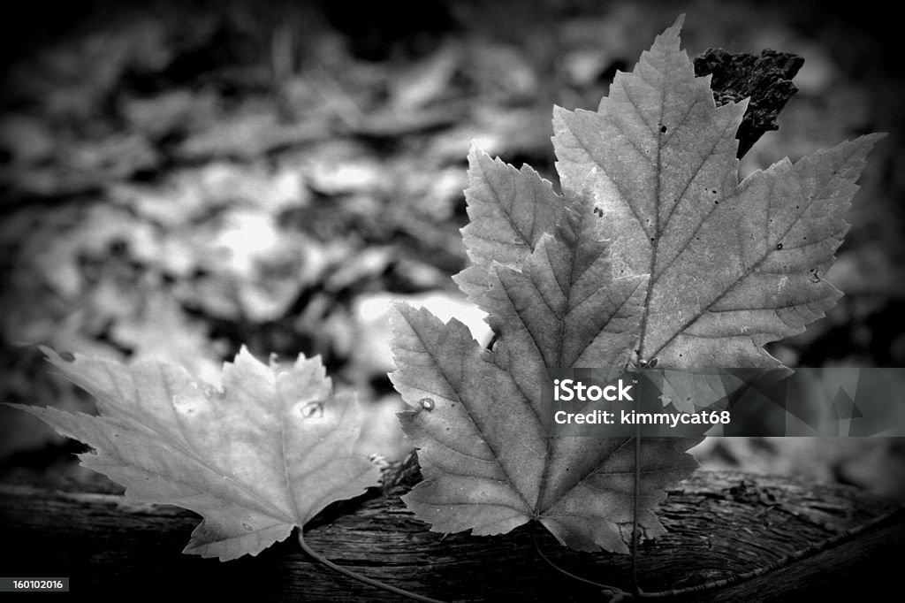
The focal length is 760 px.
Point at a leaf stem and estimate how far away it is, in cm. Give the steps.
Position in the image: (635, 513)
Endpoints: (635, 596), (637, 397)
Span in the image = √((637 - 635)² + (596 - 397)²) = 199 px
Real span ≈ 4.5 cm
Distance = focal length · real span / span in the image = 760 · 4.5 / 199 = 17.2 cm
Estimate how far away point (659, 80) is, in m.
0.18
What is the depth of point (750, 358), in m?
0.18
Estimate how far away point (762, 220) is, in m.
0.18
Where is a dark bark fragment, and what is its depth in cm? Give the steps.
Position in the image: (752, 85)
Endpoints: (709, 48), (779, 113)
Span in the image = √((779 - 709)² + (113 - 48)²) = 96 px
Real span ≈ 2.4 cm
Distance = focal length · real span / span in the image = 760 · 2.4 / 96 = 19.0 cm
